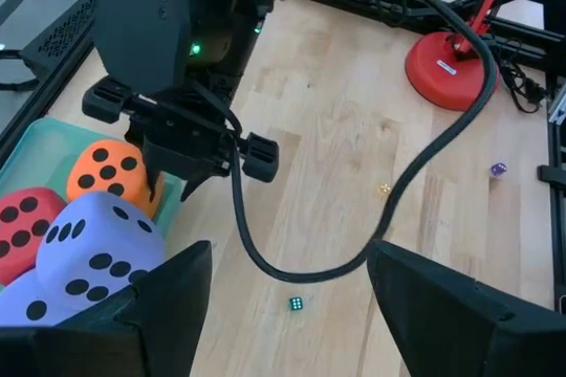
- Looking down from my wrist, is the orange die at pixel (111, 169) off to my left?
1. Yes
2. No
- 1. Yes
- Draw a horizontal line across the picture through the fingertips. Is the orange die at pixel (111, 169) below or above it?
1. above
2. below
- 1. above
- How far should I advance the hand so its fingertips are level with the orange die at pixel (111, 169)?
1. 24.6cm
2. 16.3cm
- 1. 24.6cm
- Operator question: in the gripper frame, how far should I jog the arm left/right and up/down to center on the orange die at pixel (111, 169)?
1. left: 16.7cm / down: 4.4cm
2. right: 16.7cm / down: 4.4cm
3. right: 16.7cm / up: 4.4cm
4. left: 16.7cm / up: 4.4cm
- 1. left: 16.7cm / down: 4.4cm
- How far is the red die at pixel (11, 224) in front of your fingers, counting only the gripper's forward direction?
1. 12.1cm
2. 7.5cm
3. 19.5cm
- 3. 19.5cm
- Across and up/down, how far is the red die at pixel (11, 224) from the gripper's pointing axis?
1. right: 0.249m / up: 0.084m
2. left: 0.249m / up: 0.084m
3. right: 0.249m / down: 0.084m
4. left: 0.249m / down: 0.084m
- 4. left: 0.249m / down: 0.084m
